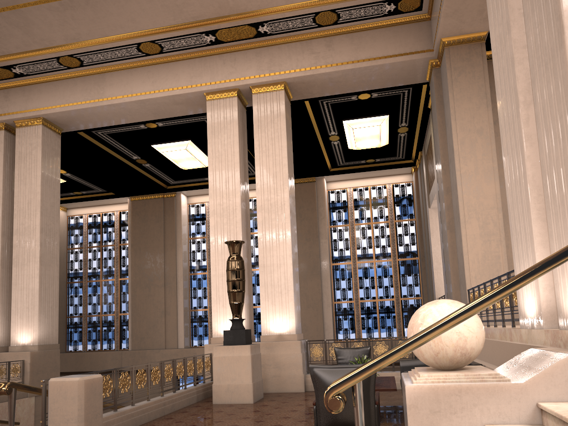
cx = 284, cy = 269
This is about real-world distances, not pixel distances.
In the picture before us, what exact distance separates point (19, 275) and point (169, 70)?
18.7ft

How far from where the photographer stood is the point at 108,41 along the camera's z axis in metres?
10.1

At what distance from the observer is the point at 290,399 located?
8372 millimetres

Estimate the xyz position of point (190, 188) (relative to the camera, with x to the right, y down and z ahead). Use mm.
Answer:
(-3370, -2893, 17621)

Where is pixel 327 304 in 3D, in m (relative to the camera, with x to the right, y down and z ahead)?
(1.46, 1.18, 16.38)

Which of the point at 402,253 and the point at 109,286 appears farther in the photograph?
the point at 109,286

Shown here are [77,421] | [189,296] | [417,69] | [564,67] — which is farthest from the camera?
[189,296]

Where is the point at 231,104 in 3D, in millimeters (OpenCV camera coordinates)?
(-1125, -3532, 10489)

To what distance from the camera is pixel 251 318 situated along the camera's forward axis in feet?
34.1

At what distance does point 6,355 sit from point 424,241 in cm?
1197

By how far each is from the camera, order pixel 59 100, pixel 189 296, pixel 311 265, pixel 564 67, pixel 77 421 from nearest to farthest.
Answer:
pixel 564 67 → pixel 77 421 → pixel 59 100 → pixel 311 265 → pixel 189 296

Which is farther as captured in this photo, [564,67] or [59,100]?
[59,100]

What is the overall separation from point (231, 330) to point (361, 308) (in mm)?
9039

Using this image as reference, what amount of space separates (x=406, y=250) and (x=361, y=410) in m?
14.7

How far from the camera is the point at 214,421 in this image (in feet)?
21.5

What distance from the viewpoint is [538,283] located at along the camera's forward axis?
3.88m

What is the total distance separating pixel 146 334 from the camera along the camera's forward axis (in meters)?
17.5

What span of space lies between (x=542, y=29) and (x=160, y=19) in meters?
8.15

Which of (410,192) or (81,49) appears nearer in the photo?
(81,49)

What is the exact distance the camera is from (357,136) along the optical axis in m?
13.3

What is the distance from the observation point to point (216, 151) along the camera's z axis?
1044 cm

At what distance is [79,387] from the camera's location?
4692 mm

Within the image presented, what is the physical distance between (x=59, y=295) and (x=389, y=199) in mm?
12814
